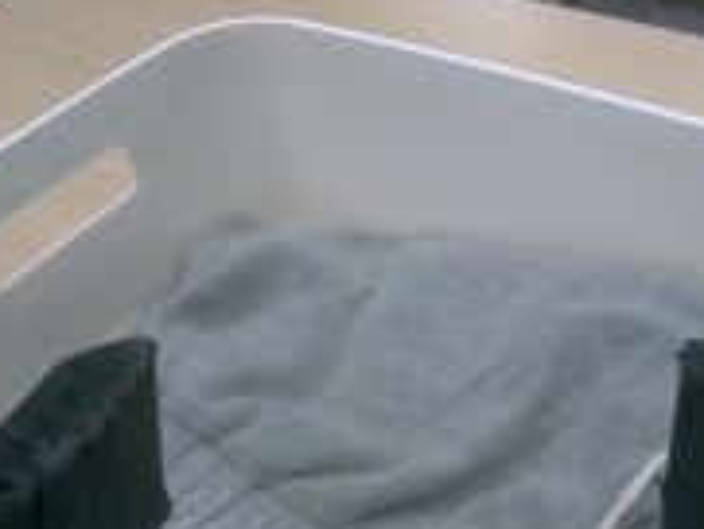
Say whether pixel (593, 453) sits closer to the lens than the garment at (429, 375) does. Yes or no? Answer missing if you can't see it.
Yes
